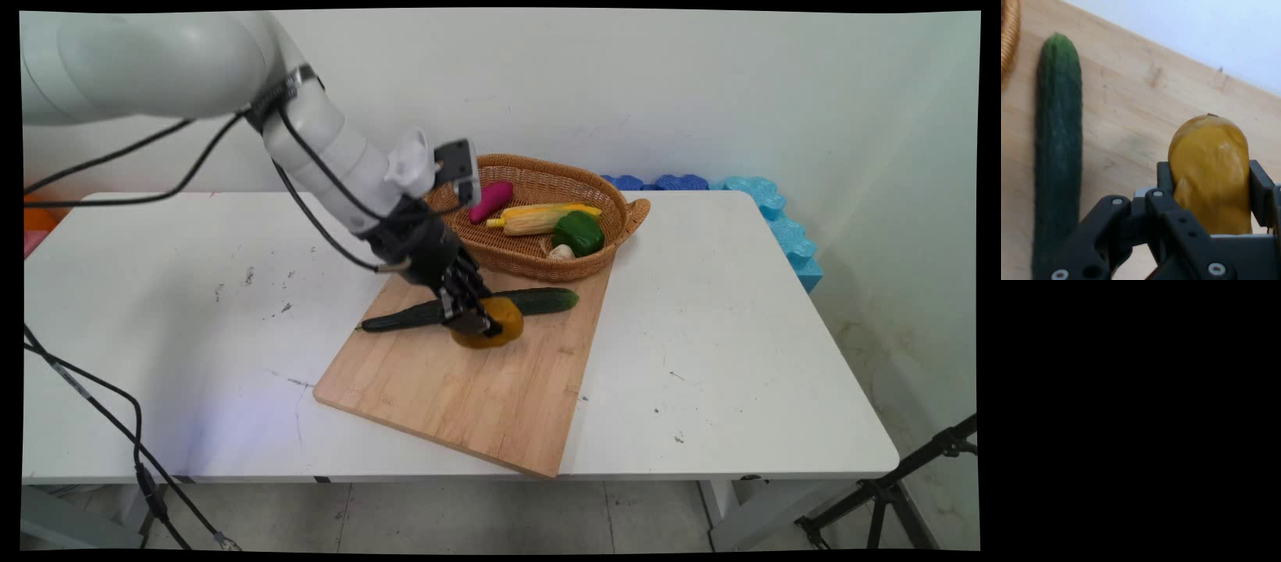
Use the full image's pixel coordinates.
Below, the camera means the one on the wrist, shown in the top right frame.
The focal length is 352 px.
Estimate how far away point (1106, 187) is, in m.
0.313
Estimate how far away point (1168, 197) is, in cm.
14.7
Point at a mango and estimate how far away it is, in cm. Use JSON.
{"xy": [1211, 169], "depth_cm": 17.4}
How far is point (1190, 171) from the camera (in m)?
0.176
